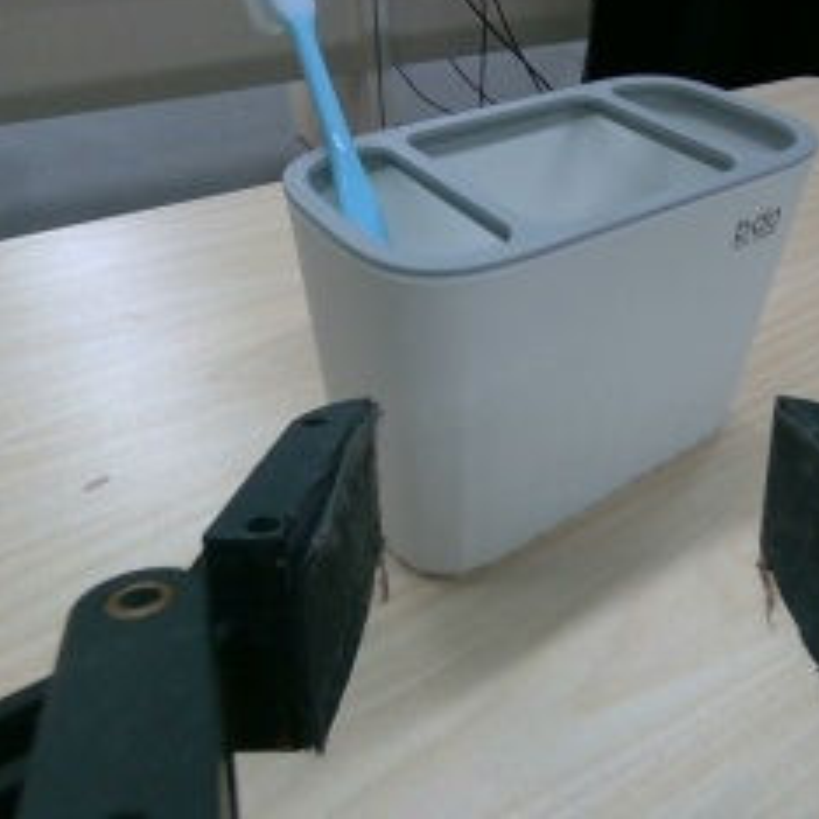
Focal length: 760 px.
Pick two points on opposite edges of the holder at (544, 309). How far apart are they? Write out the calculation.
Real size ≈ 12.7 cm
Opposite edges: (530, 100), (623, 484)
Apparent size = √((623 - 530)² + (484 - 100)²) = 395 px
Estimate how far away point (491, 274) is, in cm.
16.2
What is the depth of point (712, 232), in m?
0.204
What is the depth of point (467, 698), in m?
0.203
